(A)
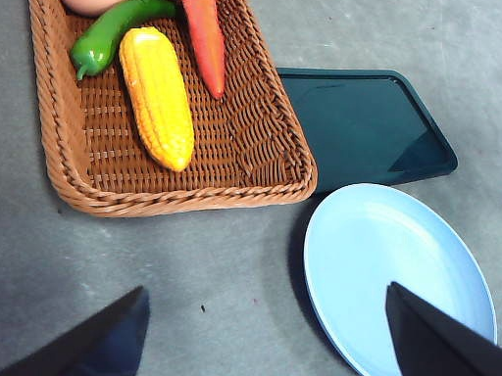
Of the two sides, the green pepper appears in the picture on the left.
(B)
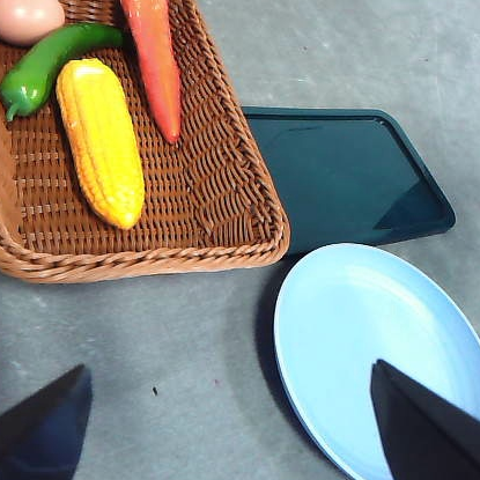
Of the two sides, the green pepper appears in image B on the left.
